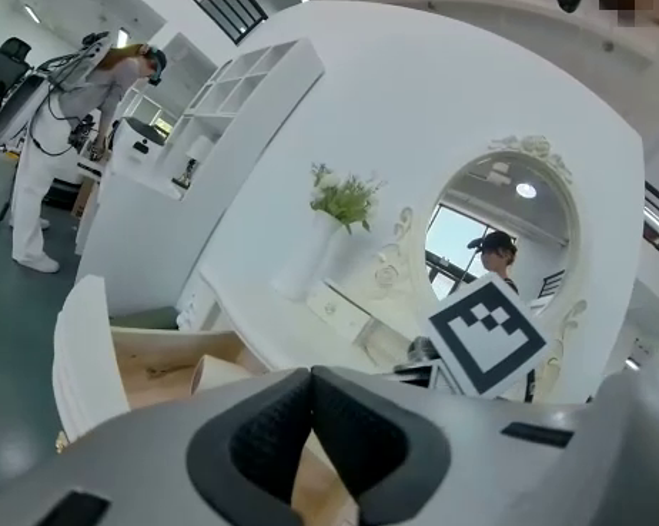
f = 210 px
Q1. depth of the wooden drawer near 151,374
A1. Approximately 9 inches.

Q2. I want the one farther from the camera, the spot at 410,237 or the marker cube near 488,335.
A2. I'd go with the spot at 410,237.

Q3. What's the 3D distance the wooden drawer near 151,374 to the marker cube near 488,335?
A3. They're about 15 inches apart.

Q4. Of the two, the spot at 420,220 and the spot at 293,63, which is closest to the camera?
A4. Should be the spot at 420,220.

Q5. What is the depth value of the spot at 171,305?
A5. I'd say 43 inches.

